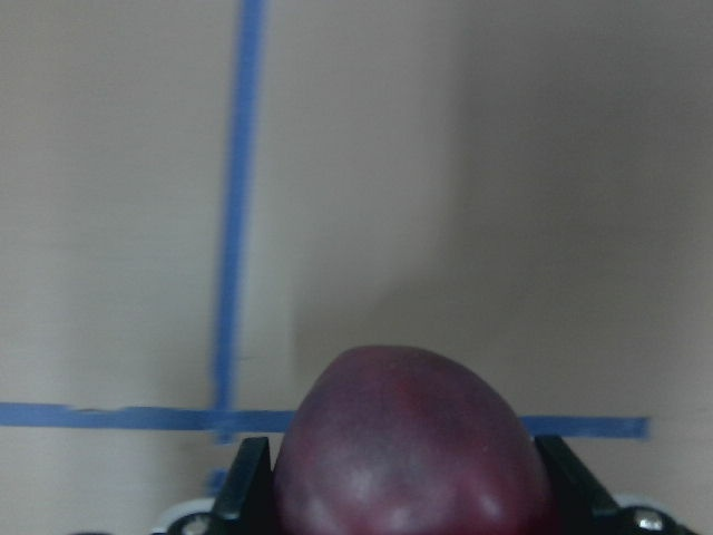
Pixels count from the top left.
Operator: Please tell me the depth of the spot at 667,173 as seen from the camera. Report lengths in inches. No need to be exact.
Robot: Somewhere near 9 in.
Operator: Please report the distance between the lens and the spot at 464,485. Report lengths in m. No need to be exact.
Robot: I'd estimate 0.12 m.
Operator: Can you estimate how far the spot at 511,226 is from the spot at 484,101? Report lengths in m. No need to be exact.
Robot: Estimated: 0.05 m.
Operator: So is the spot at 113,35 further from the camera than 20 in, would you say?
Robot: no
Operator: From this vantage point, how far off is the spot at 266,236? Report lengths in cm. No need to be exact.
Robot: Around 22 cm.
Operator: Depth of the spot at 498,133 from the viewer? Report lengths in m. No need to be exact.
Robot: 0.22 m.
